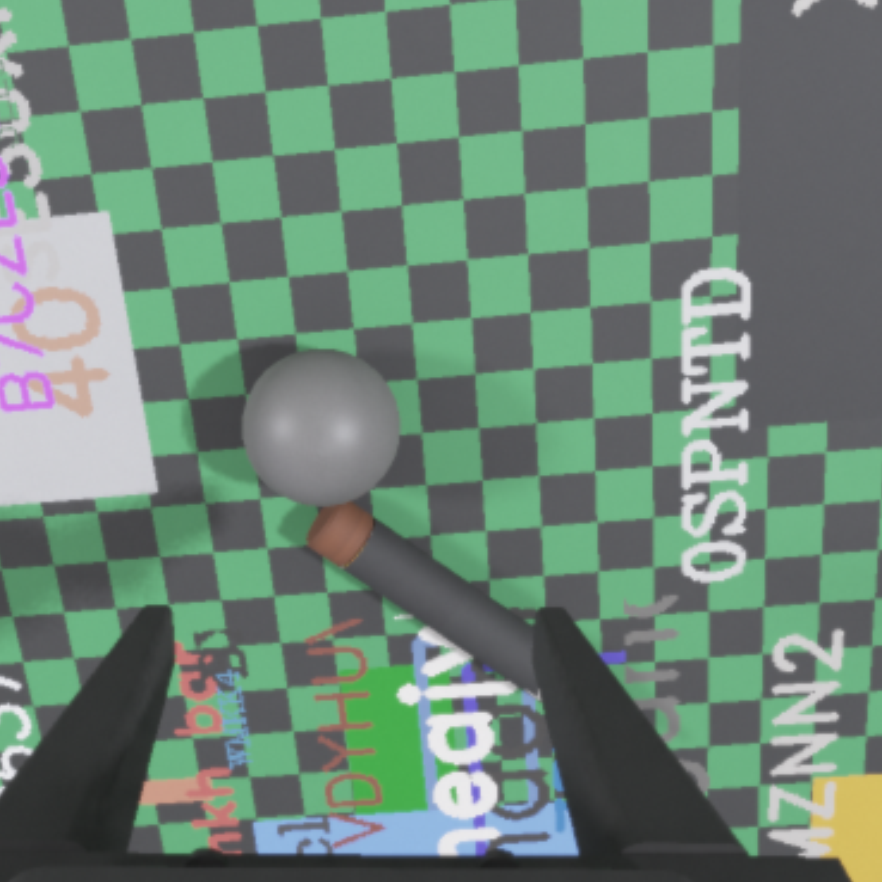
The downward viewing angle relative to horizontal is 68 deg.
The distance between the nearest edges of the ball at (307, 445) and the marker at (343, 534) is 0.007 meters.
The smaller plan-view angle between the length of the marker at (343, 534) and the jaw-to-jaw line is 36 deg.
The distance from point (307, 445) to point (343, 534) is 0.042 meters.
